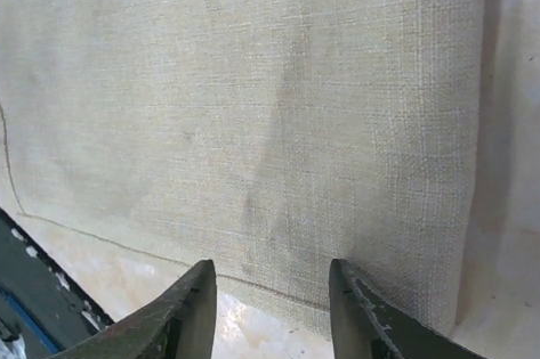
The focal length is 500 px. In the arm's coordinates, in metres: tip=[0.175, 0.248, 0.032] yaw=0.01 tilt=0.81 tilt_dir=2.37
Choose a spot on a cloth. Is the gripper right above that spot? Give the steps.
Cloth: at (230, 67)
Going straight down, the gripper lands at: (306, 249)
Gap right in the image ≈ -0.030 m
Gap up in the image ≈ 0.057 m
Image right, in the arm's axes = (cos(yaw), sin(yaw)) = (cos(0.01), sin(0.01)) = (1.000, 0.010)
Image up, in the arm's axes = (-sin(yaw), cos(yaw)) = (-0.010, 1.000)
Move = gap right · image right + gap up · image up = -0.030 · (1.000, 0.010) + 0.057 · (-0.010, 1.000) = (-0.031, 0.057) m
New position = tip + move = (0.175, 0.248) + (-0.031, 0.057) = (0.144, 0.305) m
Distance to move = √((-0.031)² + 0.057²) = 0.065 m
Lined up (within 0.02 m)? 0.065 ≥ 0.02, so no
